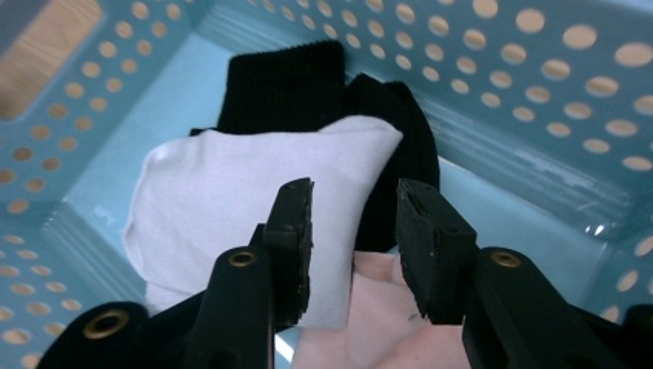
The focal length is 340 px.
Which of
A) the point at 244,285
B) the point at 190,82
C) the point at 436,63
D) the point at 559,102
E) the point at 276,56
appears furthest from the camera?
the point at 190,82

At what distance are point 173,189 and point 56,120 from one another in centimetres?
9.1

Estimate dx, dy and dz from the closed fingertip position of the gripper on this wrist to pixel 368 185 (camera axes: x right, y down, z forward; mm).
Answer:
(9, -6, 26)

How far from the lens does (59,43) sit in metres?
0.181

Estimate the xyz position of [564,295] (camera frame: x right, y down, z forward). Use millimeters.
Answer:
(102, 48, 142)

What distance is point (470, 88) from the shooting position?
15.1cm

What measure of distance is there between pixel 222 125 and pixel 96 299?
0.119 metres

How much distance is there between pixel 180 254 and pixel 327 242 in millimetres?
76

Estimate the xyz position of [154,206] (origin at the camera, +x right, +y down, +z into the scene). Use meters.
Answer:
(-0.086, 0.011, 0.168)

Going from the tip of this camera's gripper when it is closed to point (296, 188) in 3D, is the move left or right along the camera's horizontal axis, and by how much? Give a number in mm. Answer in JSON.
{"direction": "left", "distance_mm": 17}

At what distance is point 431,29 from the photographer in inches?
5.31

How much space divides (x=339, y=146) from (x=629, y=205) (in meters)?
0.127

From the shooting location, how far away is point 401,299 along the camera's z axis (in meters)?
0.128

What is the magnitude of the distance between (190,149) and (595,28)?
167mm

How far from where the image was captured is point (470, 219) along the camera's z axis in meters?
0.158

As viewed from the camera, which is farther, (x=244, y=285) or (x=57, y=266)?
(x=57, y=266)

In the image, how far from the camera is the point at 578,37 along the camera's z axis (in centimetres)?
10.2

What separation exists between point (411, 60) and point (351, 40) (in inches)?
1.38

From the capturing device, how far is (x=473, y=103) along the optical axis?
0.159 meters

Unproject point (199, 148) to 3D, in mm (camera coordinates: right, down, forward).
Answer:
(-62, -17, 163)

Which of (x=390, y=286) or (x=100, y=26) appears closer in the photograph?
(x=390, y=286)

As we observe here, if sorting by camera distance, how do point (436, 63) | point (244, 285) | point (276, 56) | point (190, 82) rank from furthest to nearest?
point (190, 82)
point (276, 56)
point (436, 63)
point (244, 285)

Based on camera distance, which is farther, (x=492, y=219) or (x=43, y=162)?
(x=43, y=162)

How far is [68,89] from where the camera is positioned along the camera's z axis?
18.6cm

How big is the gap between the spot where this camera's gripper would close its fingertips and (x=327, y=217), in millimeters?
26

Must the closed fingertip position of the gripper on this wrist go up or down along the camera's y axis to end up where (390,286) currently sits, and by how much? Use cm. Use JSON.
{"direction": "down", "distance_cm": 3.3}

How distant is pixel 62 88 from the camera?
7.21 inches
